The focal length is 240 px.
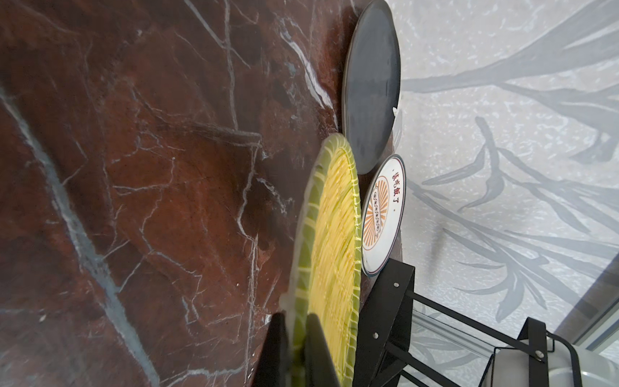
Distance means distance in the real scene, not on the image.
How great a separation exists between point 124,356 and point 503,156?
1.775 ft

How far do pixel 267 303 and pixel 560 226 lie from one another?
533mm

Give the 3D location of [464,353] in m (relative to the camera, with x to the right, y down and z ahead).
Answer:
(0.508, 0.492, 0.833)

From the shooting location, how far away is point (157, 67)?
0.427 feet

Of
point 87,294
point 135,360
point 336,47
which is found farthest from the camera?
point 336,47

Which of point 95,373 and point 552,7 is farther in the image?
point 552,7

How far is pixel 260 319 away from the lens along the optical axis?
0.241 meters

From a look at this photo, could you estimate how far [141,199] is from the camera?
0.446 feet

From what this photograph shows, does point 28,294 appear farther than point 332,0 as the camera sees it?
No

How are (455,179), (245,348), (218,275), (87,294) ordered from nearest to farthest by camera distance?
(87,294) → (218,275) → (245,348) → (455,179)

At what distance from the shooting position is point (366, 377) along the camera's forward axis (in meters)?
0.334

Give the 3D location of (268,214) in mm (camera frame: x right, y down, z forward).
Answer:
(-38, 18, 224)

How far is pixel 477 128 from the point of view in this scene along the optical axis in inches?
16.37

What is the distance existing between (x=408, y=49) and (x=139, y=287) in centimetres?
44.5

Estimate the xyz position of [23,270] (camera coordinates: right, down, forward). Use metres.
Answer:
(-0.127, 0.032, 0.103)

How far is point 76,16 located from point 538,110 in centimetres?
50.0

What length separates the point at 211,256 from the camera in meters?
0.182

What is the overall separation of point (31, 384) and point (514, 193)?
2.013 ft

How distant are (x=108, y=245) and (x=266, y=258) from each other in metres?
0.128

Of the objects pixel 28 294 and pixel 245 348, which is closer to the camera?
pixel 28 294

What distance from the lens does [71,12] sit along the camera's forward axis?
0.100m

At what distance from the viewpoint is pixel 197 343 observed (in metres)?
0.185

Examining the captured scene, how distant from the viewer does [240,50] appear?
171mm
